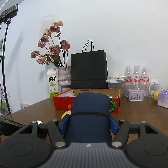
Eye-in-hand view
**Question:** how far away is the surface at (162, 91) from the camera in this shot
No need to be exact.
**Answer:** 15 inches.

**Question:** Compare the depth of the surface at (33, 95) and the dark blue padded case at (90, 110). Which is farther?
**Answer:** The surface at (33, 95).

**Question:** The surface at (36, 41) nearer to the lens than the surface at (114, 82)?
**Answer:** No.

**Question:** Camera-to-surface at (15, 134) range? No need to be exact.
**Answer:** 2 inches.

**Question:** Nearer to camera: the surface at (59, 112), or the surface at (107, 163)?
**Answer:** The surface at (107, 163).

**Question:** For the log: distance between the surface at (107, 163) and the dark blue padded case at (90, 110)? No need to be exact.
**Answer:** 4 inches.

